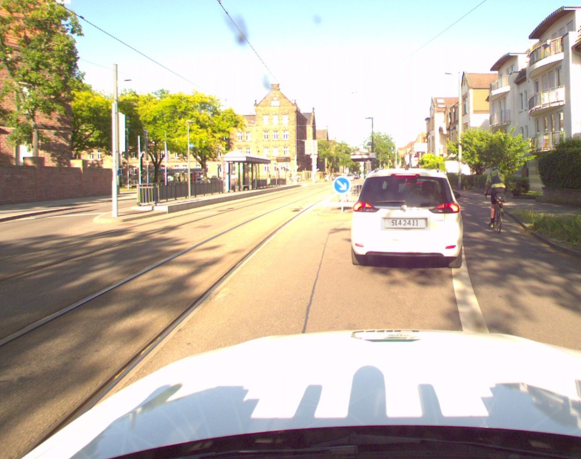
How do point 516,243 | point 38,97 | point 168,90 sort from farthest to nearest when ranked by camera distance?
point 168,90, point 38,97, point 516,243

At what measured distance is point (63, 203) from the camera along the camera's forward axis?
92.7 ft

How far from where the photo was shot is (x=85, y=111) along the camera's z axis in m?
64.2

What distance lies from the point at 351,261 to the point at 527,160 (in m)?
24.4

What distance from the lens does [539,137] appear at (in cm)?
2406

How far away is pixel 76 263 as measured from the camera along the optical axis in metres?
8.92

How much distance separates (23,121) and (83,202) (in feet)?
55.5

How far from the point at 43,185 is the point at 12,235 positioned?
1752 centimetres

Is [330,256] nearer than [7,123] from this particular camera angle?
Yes

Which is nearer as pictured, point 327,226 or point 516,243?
point 516,243

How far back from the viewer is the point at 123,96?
72936 mm

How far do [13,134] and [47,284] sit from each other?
114ft

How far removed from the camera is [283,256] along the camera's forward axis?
325 inches

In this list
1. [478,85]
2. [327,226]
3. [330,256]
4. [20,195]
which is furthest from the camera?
[478,85]

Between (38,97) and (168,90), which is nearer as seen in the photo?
(38,97)

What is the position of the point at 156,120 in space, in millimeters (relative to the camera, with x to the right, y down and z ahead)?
(-17342, -14854, 60211)

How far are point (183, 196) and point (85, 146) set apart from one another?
151ft

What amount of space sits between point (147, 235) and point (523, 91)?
29575mm

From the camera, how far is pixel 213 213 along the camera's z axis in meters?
18.4

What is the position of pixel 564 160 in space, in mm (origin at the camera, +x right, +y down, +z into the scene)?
(10908, -2604, 14558)

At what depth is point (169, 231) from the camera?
13069mm

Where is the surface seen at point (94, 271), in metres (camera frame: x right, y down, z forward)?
(-3.07, 0.61, 7.88)

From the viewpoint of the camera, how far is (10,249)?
1099cm
